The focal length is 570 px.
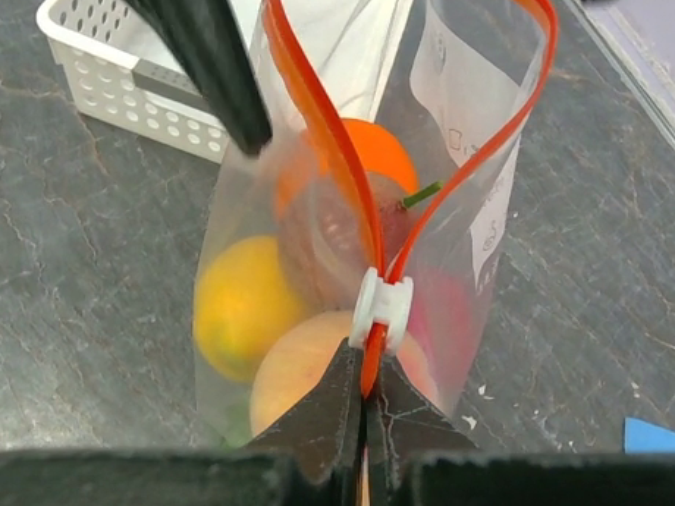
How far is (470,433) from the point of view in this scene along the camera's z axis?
14.50 inches

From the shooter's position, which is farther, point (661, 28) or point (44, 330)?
point (661, 28)

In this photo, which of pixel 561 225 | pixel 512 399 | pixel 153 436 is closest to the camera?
pixel 153 436

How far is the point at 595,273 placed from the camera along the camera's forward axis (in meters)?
0.46

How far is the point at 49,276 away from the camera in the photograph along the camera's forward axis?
360 mm

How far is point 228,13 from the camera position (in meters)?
0.08

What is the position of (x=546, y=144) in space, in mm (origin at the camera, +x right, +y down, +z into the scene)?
(192, -100, 520)

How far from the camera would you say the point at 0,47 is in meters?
0.44

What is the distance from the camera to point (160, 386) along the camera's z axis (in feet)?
1.12

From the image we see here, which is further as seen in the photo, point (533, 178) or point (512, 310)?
point (533, 178)

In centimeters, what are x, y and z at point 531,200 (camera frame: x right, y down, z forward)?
(16.6, -4.5, 48.2)

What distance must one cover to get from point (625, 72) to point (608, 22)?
0.07 meters

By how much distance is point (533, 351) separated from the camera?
410mm

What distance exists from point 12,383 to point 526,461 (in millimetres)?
356

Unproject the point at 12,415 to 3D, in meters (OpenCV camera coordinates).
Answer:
(-0.177, 0.089, 0.318)

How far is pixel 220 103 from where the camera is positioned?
0.284ft

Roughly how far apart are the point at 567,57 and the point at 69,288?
517mm

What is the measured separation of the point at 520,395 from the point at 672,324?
0.17 metres

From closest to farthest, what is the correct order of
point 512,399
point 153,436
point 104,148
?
point 153,436 < point 512,399 < point 104,148

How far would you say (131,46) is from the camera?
1.515 feet

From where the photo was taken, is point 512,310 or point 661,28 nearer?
point 512,310

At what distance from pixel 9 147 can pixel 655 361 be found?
0.49 meters

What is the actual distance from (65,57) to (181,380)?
0.21 meters
